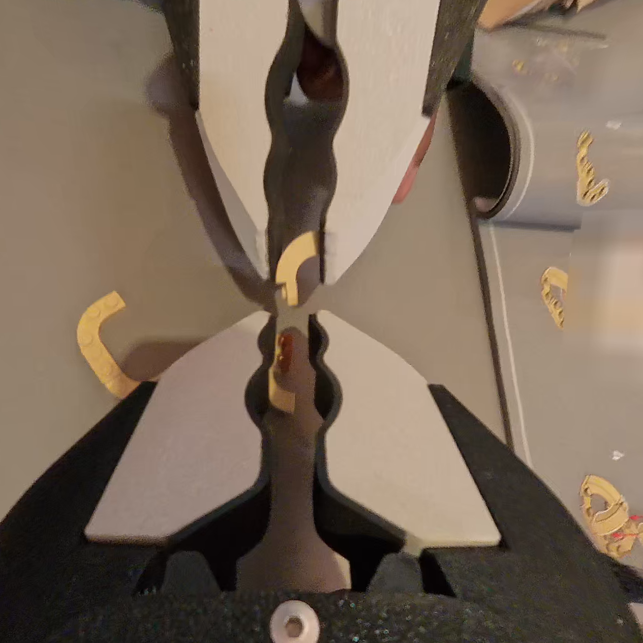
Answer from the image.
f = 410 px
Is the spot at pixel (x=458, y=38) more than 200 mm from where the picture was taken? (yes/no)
no
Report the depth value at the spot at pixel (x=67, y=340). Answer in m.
about 0.156 m
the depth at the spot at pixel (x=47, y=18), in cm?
about 20.7 cm
